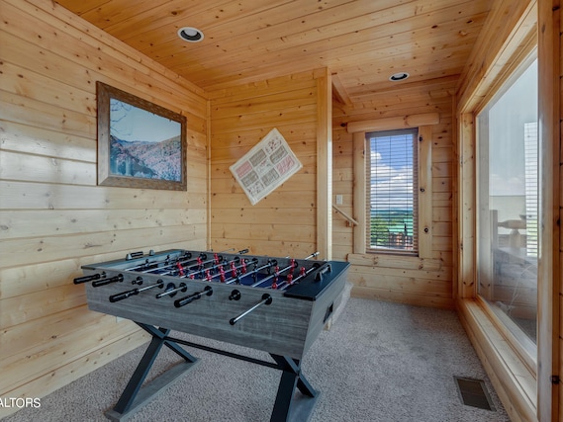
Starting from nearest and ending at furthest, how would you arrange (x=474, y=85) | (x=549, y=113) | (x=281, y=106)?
1. (x=549, y=113)
2. (x=474, y=85)
3. (x=281, y=106)

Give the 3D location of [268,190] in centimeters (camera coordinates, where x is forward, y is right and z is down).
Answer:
(299, -14, -22)

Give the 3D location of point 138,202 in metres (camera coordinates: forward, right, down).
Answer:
(2.42, -1.23, -0.08)

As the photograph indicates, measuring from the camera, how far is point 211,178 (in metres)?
3.26

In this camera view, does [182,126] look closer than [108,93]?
No

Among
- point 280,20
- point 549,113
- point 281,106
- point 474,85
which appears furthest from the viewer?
point 281,106

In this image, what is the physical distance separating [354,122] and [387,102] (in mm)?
441

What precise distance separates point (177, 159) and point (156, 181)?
0.36 m

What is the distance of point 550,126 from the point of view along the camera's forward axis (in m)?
1.16

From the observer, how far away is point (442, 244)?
3515 millimetres

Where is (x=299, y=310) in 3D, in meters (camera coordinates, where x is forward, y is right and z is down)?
(1.20, 0.07, 0.41)

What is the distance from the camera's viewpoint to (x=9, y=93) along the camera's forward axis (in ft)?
5.27

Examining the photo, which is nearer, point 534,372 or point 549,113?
point 549,113

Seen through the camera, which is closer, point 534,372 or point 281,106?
point 534,372

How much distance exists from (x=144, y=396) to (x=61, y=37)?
2.40m

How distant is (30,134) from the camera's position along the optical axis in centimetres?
170

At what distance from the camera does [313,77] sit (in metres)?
2.82

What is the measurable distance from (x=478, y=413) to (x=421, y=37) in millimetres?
2594

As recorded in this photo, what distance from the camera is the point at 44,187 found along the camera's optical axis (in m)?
1.78

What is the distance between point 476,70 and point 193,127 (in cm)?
262

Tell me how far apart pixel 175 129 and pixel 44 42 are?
116cm

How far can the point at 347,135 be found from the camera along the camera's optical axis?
12.7 feet

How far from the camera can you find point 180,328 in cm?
140
